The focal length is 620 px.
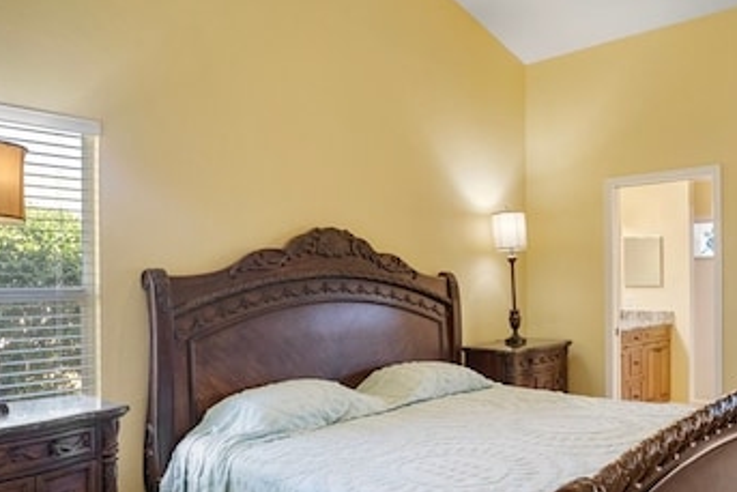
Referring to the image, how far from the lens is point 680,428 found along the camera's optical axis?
184 cm

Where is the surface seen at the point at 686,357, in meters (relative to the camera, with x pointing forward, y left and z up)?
(6.07, -3.36, -1.17)

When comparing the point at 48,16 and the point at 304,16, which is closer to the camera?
the point at 48,16

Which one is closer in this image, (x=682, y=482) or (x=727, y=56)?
(x=682, y=482)

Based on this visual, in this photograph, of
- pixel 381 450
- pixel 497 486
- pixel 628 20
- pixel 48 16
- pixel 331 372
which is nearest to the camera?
pixel 497 486

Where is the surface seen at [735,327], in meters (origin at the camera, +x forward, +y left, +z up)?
(3.85, -2.48, -0.54)

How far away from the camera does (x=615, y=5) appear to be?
4292mm

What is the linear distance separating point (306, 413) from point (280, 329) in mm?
662

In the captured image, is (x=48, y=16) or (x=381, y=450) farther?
(x=48, y=16)

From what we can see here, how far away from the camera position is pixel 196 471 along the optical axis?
8.75 ft

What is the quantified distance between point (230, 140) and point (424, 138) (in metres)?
1.48

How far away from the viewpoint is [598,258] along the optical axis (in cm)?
465

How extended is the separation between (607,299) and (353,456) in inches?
116

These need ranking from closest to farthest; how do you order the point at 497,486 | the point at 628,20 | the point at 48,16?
the point at 497,486 → the point at 48,16 → the point at 628,20

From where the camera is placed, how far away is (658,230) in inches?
256

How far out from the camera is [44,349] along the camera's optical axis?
2.87 meters

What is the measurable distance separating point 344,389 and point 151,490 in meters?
0.99

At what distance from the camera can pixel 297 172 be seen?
372 centimetres

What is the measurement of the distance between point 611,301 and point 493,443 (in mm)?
2545

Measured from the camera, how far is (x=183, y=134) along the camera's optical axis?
331 centimetres

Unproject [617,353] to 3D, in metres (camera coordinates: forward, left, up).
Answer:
(4.56, -1.95, -0.84)

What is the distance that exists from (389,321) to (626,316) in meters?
3.00

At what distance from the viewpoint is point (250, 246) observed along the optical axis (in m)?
3.48
